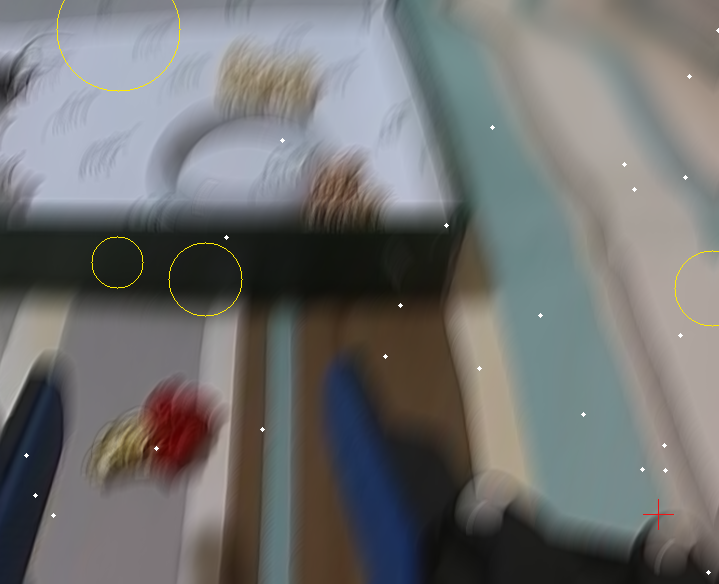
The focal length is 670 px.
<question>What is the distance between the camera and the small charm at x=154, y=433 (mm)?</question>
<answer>Somewhere near 170 mm.</answer>
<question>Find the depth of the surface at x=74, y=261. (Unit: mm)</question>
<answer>190 mm.</answer>
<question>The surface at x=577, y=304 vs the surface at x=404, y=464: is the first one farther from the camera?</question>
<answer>yes</answer>
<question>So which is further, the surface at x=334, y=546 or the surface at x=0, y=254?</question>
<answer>The surface at x=0, y=254 is deeper.</answer>
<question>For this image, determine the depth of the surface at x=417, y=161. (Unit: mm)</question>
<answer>Around 257 mm.</answer>
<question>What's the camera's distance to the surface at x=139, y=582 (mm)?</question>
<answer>Approximately 145 mm.</answer>
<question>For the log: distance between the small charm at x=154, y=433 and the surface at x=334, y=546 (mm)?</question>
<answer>57 mm</answer>
